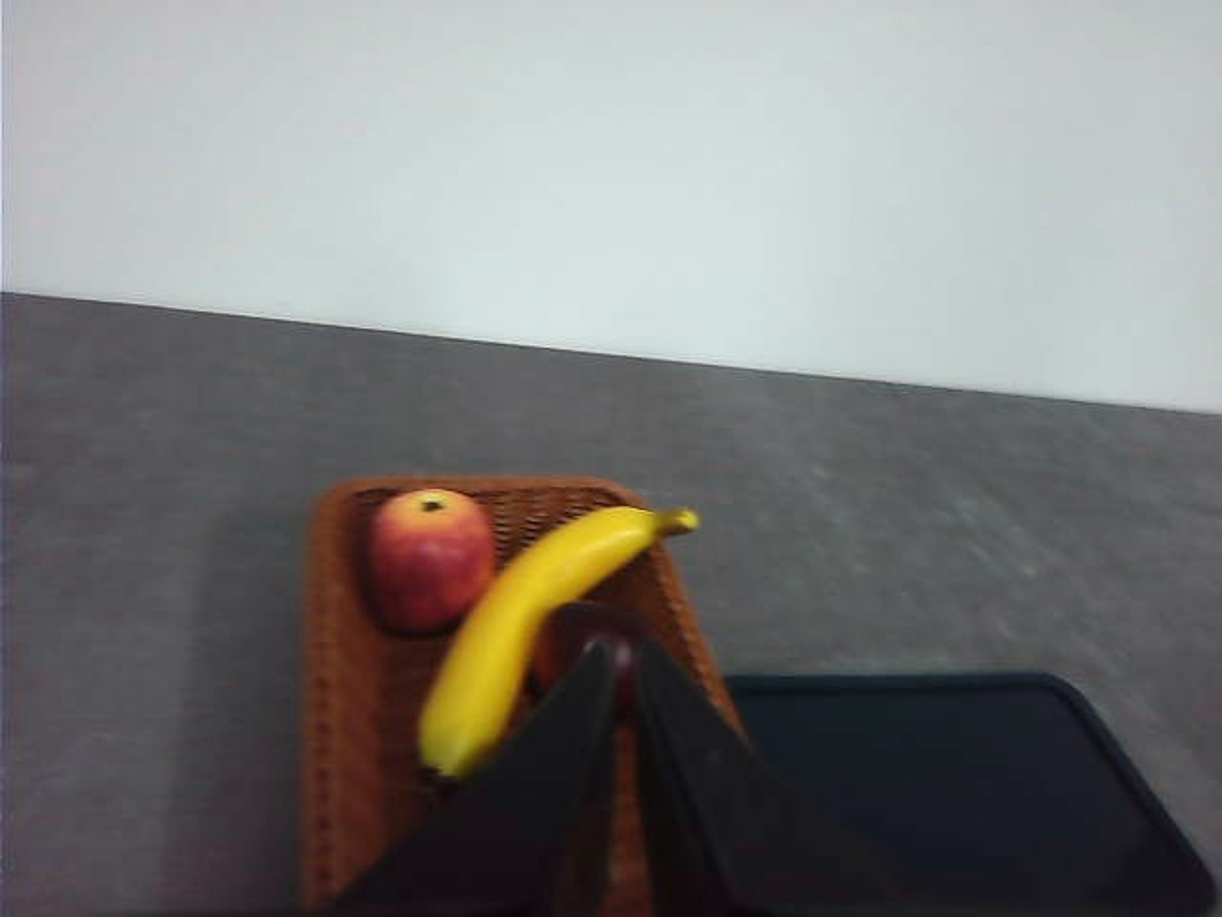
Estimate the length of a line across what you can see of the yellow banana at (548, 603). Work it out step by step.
Physical size ≈ 17.6 cm
Edges: (418, 747), (635, 508)
Size in the image = sqrt((635 - 418)^2 + (747 - 508)^2) = 323 px
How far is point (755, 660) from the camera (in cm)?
54.3
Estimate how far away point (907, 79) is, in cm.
71.5
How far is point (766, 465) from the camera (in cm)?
72.8
